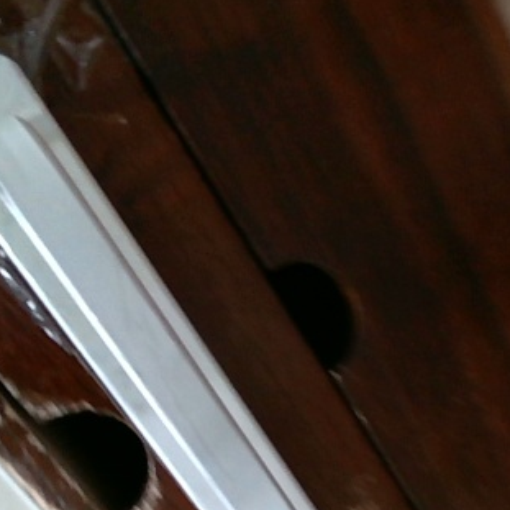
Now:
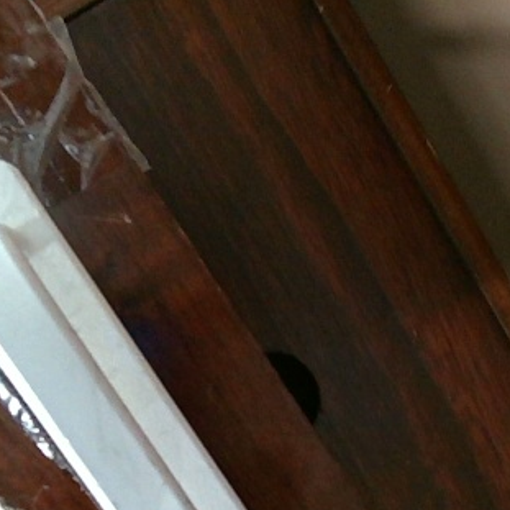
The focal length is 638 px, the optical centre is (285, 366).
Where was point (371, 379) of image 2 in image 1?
[421, 299]
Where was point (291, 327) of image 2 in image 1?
[330, 230]
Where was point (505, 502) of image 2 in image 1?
out of view
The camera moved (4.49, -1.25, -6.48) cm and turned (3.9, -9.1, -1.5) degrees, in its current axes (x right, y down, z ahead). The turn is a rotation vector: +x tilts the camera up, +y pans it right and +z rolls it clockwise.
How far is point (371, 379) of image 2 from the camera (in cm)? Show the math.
Match in image 1: (421, 299)
Lens distortion: small
With the camera's turn undone = (421, 299) rotated by (-3.9, 9.1, 1.5) degrees = (532, 346)
Shift in x = 532 - 371 = 161 px
Pixels from centre = 532 - 285 = 247 px
Depth = (focal length × move right - pixels from centre × move ahead) / shift = (638 × 4.49 - 247 × (-6.48)) / 161 = (2864.62 - (-1600.56)) / 161 = 4465.18 / 161 = 27.7 cm
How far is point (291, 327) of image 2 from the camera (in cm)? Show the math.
Match in image 1: (330, 230)
Lens distortion: small
With the camera's turn undone = (330, 230) rotated by (-3.9, 9.1, 1.5) degrees = (436, 275)
Shift in x = 436 - 291 = 145 px
Pixels from centre = 436 - 285 = 151 px
Depth = (focal length × move right - pixels from centre × move ahead) / shift = (638 × 4.49 - 151 × (-6.48)) / 145 = (2864.62 - (-978.48)) / 145 = 3843.1 / 145 = 26.5 cm
